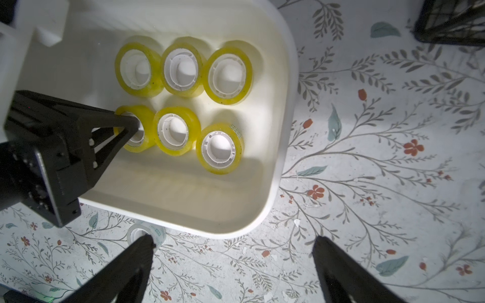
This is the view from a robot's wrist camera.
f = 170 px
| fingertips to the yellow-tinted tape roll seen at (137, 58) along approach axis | 140mm |
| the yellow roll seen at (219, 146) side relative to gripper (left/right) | left |
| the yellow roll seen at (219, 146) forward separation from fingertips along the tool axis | 107mm |
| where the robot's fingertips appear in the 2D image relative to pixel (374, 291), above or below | above |
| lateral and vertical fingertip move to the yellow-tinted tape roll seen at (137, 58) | left 107mm / up 87mm |
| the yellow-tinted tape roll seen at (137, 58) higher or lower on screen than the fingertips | higher |
